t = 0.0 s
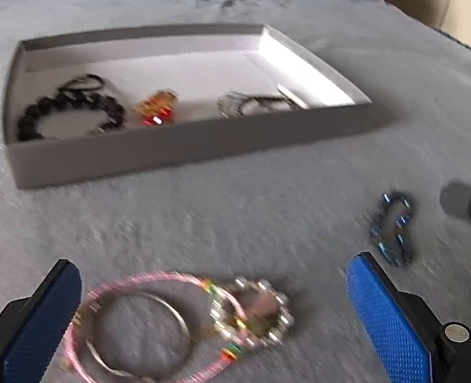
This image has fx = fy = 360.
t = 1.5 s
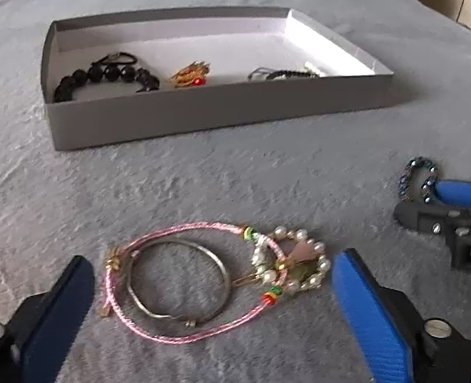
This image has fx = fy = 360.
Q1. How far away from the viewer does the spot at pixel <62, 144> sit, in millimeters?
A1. Maybe 208 millimetres.

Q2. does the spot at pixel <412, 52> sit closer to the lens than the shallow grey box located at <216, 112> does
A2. Nope.

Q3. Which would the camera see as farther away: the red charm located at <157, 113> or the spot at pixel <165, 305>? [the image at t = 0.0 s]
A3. It's the red charm located at <157, 113>.

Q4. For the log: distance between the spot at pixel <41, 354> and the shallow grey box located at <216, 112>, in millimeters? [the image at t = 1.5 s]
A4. Somewhere around 201 millimetres.

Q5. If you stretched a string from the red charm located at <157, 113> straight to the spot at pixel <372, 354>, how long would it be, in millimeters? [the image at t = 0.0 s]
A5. Close to 218 millimetres.

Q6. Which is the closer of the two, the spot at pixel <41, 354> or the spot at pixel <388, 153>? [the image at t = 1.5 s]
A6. Looks like the spot at pixel <41, 354>.

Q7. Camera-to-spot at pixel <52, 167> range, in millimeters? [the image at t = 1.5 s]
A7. The spot at pixel <52, 167> sits about 204 millimetres away.

